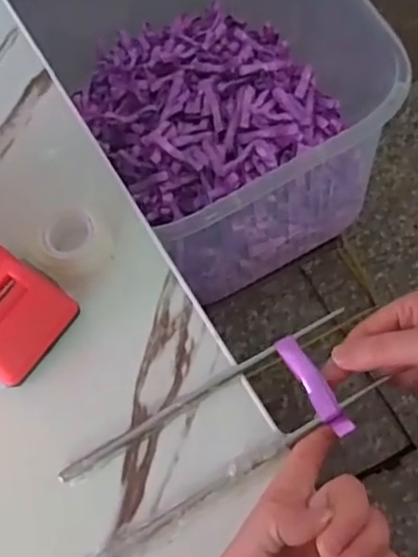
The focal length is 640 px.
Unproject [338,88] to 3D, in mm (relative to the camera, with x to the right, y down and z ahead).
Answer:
(159, -233, 791)

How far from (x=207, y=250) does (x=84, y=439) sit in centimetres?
42.2

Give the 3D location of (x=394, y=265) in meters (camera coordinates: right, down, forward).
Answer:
(0.349, -0.025, 1.186)

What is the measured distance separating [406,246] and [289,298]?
24.3cm

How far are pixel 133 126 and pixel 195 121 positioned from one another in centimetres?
7.6

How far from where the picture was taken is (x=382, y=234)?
120.5 cm

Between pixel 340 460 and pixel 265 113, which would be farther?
pixel 340 460

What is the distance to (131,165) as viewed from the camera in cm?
78.4

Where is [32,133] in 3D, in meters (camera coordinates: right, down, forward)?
(-0.121, -0.100, 0.461)

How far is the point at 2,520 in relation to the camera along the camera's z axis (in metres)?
0.35

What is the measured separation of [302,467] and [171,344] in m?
0.11

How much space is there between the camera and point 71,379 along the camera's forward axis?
0.38 metres

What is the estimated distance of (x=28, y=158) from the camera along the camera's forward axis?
0.45m

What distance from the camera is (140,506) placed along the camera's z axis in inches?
13.42

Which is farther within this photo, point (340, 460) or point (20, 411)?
point (340, 460)

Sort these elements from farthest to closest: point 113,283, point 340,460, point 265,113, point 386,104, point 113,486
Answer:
point 340,460 → point 265,113 → point 386,104 → point 113,283 → point 113,486

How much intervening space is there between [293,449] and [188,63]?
24.80 inches

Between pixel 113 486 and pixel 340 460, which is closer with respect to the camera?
pixel 113 486

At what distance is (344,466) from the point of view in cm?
104.3

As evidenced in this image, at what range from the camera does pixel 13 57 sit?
493 mm

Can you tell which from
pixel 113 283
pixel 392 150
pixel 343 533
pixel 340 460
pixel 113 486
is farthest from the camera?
pixel 392 150

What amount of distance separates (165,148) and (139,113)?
2.92 inches

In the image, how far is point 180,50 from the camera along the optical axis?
86.7 centimetres
